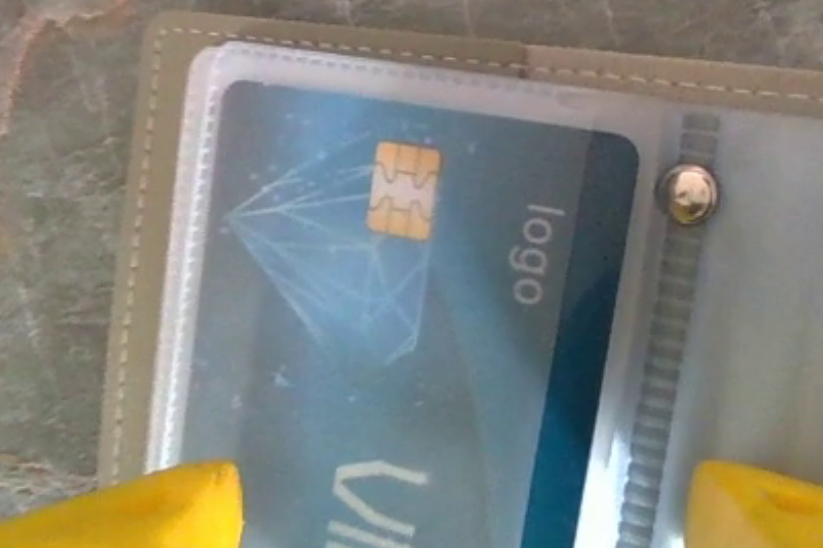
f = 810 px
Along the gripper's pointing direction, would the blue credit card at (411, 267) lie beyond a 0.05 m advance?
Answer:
No.
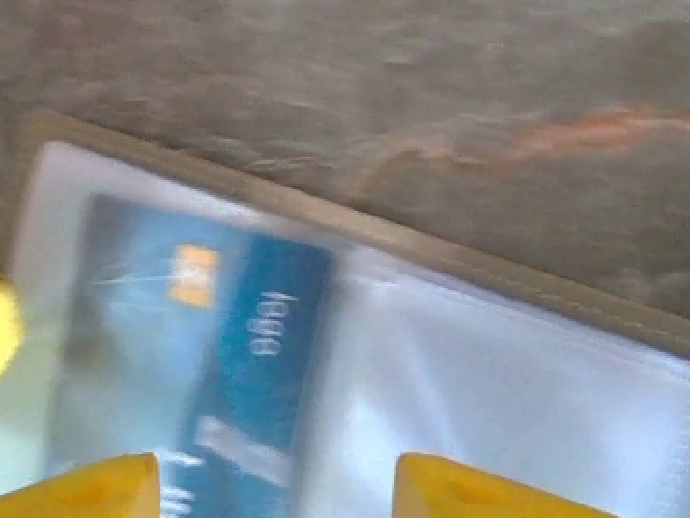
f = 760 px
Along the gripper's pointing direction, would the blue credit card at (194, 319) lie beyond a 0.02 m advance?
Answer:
Yes.
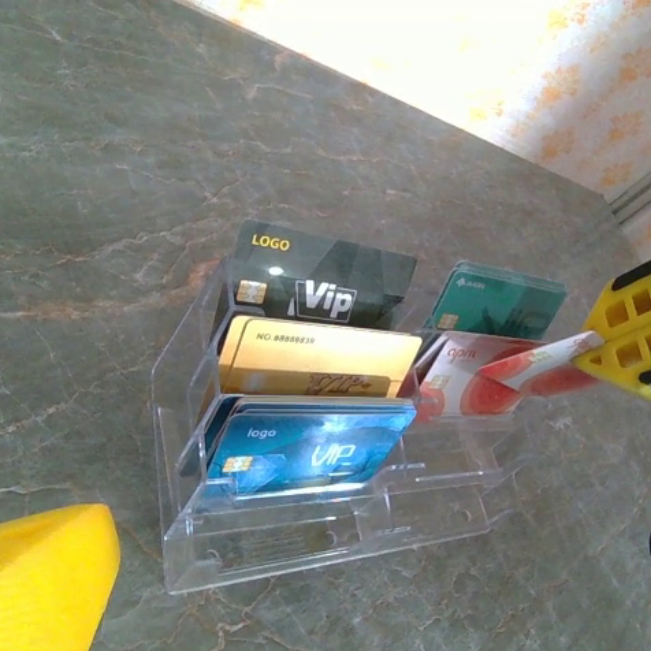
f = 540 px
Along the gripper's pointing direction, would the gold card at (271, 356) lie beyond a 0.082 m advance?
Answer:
Yes.
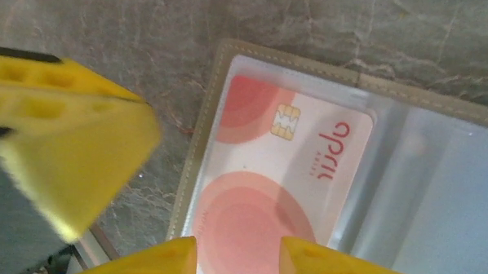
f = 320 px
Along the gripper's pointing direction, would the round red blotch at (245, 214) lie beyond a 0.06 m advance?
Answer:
No.
